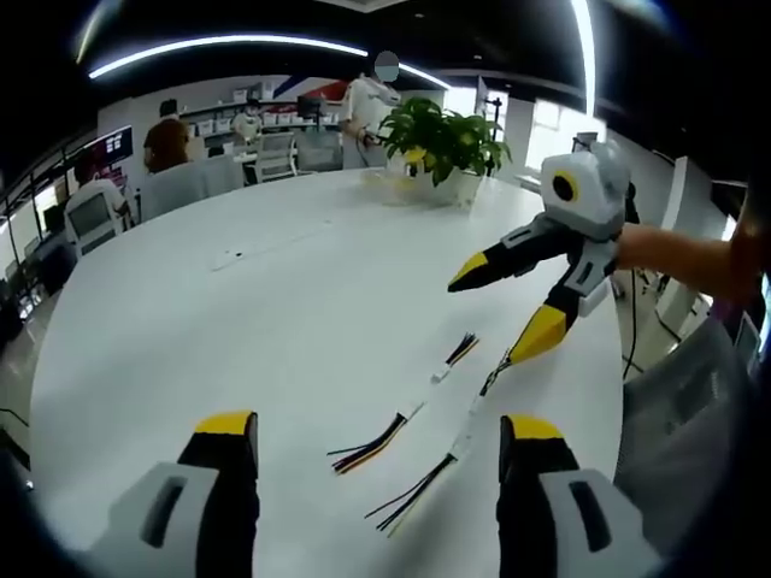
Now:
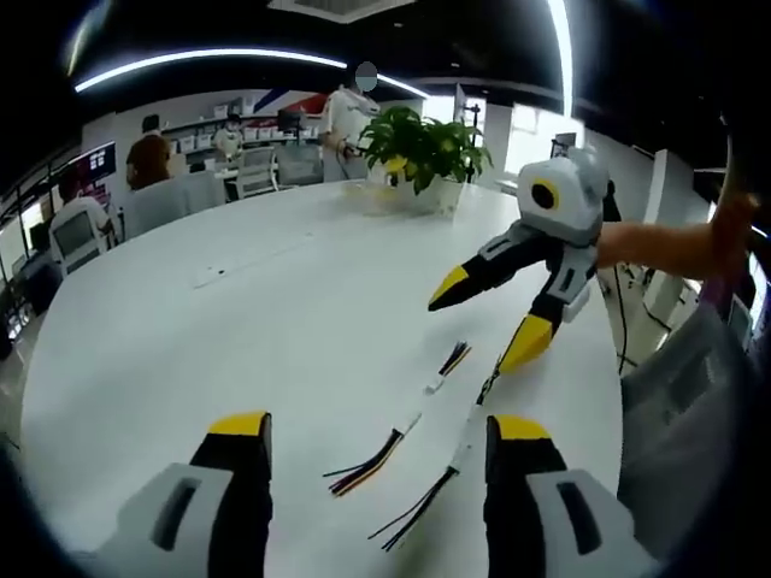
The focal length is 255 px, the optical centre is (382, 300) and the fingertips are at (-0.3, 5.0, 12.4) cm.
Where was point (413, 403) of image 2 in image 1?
[419, 391]
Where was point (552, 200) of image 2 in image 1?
[571, 192]
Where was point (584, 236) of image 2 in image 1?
[604, 231]
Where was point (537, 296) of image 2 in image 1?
[554, 287]
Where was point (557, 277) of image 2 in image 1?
[575, 269]
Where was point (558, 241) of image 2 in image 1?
[579, 235]
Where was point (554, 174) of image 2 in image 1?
[574, 166]
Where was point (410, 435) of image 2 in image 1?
[413, 420]
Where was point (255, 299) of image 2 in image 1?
[272, 283]
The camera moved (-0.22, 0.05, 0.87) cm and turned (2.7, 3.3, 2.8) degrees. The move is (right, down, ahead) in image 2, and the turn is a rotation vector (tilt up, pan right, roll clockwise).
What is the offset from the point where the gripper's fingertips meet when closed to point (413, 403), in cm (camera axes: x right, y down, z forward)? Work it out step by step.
In image 1: (419, 391)
Lens distortion: small
With the camera's turn undone = (419, 391) rotated by (-2.7, -3.3, -2.8) degrees = (409, 402)
Disparity in x = 409 - 413 = -4 px, too small to triangulate
Estimated depth: about 20.2 cm
Right of the camera: about 2.6 cm
Down from the camera: about 8.8 cm
Offset = (right, down, depth) - fingertips = (2.6, 8.8, 20.2) - (-0.3, 5.0, 12.4) = (2.9, 3.8, 7.8) cm
Would closing now pinch that exact spot? no
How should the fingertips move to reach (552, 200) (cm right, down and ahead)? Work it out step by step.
In image 1: (571, 192)
Lens distortion: too large to triangulate
Estimated depth: about 15.6 cm
Right of the camera: about 13.3 cm
Down from the camera: about -7.8 cm
Offset = (right, down, depth) - fingertips = (13.3, -7.8, 15.6) - (-0.3, 5.0, 12.4) = (13.6, -12.8, 3.2) cm
Would closing now pinch that exact spot? no
